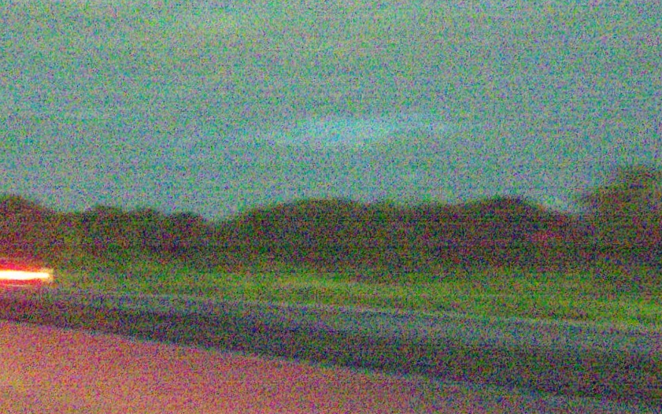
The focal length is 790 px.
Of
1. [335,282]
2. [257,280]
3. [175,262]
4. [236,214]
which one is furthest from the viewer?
[175,262]

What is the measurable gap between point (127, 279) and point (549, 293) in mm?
25698

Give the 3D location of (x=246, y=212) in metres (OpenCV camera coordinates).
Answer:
(-4.49, 0.31, 41.82)

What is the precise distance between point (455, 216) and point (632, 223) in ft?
26.6

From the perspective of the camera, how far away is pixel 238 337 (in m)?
8.66

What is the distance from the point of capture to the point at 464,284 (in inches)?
1208

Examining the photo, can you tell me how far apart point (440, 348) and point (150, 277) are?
37465 mm

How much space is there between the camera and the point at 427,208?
3365 centimetres

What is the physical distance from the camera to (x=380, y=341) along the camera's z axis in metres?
8.13

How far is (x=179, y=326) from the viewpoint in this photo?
376 inches

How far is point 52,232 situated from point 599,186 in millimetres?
37030

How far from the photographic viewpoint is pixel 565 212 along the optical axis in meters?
30.3

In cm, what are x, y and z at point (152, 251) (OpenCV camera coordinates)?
(-1066, 258, 4675)

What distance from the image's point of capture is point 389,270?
33774mm

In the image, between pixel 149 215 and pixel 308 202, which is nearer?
pixel 308 202

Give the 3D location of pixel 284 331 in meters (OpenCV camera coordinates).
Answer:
(-0.53, 1.37, 8.77)

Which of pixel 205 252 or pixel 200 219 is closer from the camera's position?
pixel 205 252

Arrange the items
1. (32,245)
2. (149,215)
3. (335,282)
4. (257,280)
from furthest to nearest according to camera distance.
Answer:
(32,245) > (149,215) > (257,280) > (335,282)

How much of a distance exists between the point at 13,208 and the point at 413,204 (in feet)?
120

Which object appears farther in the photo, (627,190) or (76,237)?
(76,237)

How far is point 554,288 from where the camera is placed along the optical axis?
28.2m

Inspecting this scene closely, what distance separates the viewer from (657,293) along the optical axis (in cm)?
2570

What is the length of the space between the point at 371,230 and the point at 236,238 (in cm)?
889
